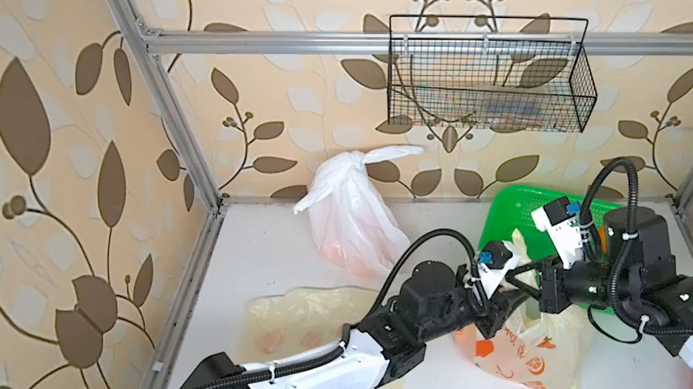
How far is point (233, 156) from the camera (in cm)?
116.0
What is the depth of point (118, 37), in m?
0.906
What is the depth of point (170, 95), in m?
1.026
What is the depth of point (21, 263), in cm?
68.2
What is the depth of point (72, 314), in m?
0.786
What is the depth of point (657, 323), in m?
0.525
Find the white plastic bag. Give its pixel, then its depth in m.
(357, 231), 1.002 m
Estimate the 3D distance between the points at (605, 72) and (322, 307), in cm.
74.0
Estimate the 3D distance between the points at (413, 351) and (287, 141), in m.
0.688
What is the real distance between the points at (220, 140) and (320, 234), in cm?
33.2
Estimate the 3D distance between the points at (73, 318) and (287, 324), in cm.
35.5
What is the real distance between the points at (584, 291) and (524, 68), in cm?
53.7
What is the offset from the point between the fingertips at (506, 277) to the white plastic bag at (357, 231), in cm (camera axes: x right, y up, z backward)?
-25.4, 7.8, -27.0
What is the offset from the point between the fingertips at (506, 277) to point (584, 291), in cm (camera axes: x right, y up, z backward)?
8.3, -1.3, 10.2
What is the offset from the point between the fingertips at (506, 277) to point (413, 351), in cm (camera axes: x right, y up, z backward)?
-13.7, -9.0, 10.2
